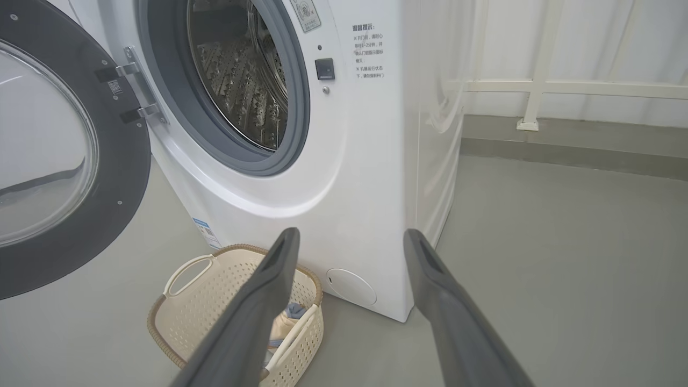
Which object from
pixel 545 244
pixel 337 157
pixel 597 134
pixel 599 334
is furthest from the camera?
pixel 597 134

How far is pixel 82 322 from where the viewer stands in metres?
0.611

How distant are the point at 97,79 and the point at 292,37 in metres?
0.358

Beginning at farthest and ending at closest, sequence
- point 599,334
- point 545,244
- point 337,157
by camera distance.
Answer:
1. point 545,244
2. point 599,334
3. point 337,157

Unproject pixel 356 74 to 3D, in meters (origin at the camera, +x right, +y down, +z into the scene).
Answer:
(0.013, -0.117, 0.259)

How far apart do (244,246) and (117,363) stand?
1.151 feet

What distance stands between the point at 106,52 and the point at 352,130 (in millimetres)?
442

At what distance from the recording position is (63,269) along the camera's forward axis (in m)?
0.453

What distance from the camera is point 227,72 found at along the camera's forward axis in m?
0.535

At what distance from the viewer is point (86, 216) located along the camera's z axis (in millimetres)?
452

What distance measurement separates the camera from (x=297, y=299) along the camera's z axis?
0.544 m

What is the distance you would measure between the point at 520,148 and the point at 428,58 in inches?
32.22

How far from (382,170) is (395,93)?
0.295 ft

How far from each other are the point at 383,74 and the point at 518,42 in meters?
0.874

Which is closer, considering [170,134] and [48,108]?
[48,108]

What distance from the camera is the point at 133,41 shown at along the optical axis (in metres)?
0.415

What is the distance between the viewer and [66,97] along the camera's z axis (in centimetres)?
38.2

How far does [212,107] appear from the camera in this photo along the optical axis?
20.12 inches

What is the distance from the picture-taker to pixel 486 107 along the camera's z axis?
1.014 m

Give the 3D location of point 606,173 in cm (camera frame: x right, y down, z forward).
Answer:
(82.1, -6.4, 79.8)

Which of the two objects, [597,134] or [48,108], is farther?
[597,134]

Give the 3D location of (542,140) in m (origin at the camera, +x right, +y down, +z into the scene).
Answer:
(0.682, -0.184, 0.893)

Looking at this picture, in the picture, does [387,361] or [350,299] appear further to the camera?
[350,299]
